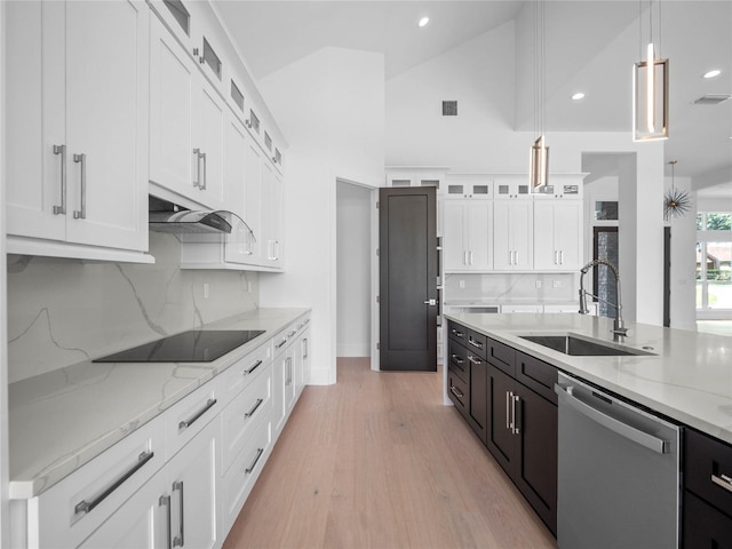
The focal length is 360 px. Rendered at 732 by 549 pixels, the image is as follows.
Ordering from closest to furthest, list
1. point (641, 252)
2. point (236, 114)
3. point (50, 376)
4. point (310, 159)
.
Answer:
1. point (50, 376)
2. point (236, 114)
3. point (310, 159)
4. point (641, 252)

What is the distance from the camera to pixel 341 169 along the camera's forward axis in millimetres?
4438

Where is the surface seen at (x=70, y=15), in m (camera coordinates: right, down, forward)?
(-0.87, -0.76, 1.07)

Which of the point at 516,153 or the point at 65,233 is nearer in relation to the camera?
the point at 65,233

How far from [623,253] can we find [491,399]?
522 cm

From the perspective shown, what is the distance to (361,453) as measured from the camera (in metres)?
2.61

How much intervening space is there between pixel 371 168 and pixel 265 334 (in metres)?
3.07

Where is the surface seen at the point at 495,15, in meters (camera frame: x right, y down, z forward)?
(2.04, -4.08, 5.72)

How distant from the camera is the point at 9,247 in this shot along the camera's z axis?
2.88 feet

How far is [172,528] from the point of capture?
3.73ft

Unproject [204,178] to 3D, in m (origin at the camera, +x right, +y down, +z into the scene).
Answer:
(-0.92, -0.54, 2.07)

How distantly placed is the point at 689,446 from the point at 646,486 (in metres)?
0.22

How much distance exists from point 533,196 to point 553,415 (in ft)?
16.0

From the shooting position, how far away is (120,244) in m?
1.32

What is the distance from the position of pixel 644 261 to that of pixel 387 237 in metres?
4.29

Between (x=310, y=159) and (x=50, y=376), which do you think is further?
(x=310, y=159)

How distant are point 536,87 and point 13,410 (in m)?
6.38

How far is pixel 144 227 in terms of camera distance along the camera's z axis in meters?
1.48

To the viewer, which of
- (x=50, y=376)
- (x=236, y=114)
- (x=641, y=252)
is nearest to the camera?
(x=50, y=376)

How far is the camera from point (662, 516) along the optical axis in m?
1.00

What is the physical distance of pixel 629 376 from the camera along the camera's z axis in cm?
125

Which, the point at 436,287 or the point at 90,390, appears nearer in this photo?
the point at 90,390

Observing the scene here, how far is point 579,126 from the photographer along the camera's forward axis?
5.86 m
